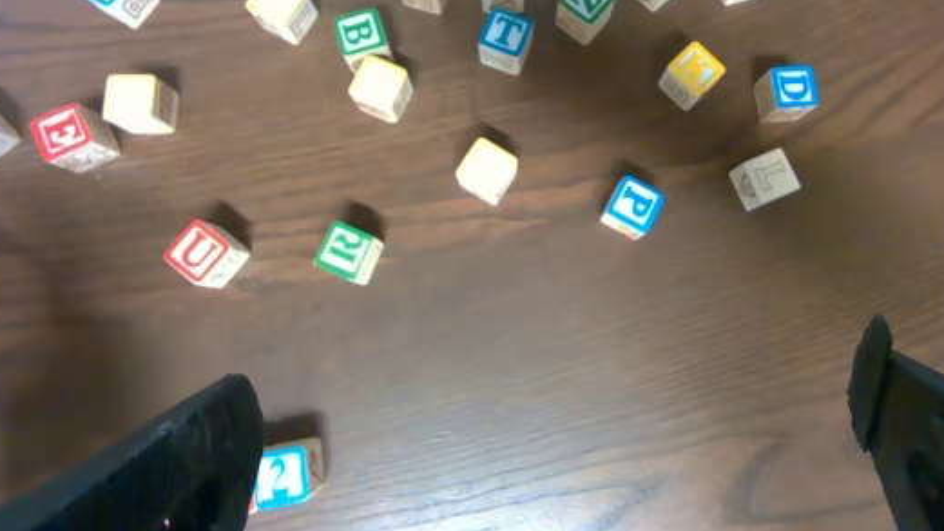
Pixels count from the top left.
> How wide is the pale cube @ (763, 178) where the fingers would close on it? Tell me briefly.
Around 38 mm across.
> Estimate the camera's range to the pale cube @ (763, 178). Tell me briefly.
The depth is 391 mm.
